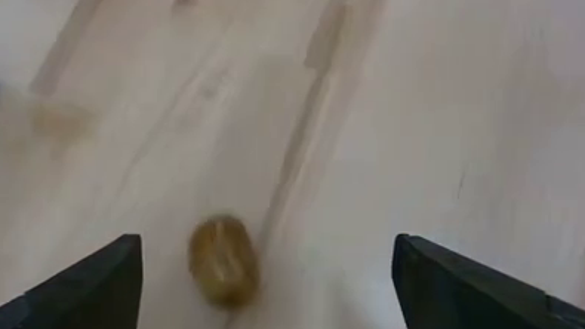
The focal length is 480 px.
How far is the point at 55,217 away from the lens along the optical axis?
174 millimetres

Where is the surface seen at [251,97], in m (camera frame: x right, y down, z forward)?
(-0.017, -0.027, 0.190)

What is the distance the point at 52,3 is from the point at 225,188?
0.124 meters

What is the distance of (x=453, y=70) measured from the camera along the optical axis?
0.630 feet

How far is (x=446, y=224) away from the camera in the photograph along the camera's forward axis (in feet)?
0.563

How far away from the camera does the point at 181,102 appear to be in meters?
0.190

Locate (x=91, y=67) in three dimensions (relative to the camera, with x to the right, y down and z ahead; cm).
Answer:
(-8.7, -4.2, 19.7)

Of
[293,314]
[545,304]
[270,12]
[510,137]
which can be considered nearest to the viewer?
[545,304]

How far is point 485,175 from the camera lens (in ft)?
0.583

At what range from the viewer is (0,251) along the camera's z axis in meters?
0.170

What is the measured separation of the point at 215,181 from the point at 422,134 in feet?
0.256

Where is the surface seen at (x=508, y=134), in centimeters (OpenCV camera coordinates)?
(7.6, -1.1, 18.3)

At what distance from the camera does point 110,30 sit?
20.3 centimetres

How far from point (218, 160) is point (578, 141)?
0.127 metres

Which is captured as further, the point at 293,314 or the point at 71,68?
the point at 71,68

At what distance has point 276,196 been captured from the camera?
176mm

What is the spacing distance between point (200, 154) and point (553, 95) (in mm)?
131

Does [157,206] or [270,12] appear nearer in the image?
[157,206]

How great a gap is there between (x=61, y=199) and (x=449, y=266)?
0.479ft

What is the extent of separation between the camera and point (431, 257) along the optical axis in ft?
0.312

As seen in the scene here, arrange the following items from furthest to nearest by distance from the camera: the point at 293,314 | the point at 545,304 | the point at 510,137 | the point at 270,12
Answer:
the point at 270,12 → the point at 510,137 → the point at 293,314 → the point at 545,304

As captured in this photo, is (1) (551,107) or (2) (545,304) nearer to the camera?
(2) (545,304)

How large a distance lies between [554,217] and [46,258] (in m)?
0.180
